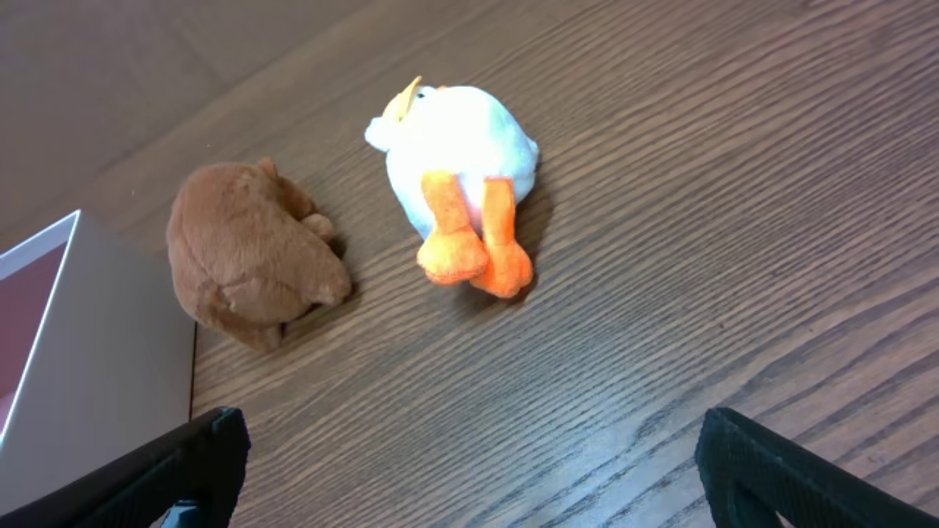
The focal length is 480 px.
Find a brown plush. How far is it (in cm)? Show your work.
Position in the image: (253, 251)
Endpoints: (193, 173), (295, 319)
Size in the image = √((295 − 193)² + (319 − 173)²) = 178 px
Actual size ≈ 9.8 cm
Distance from the camera = focal length × actual size ÷ size in the image = 480 × 9.8 ÷ 178 = 26.4 cm
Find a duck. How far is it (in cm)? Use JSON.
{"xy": [454, 150], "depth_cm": 22.7}
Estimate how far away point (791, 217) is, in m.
0.215
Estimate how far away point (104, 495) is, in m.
0.062
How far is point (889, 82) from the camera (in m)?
0.234
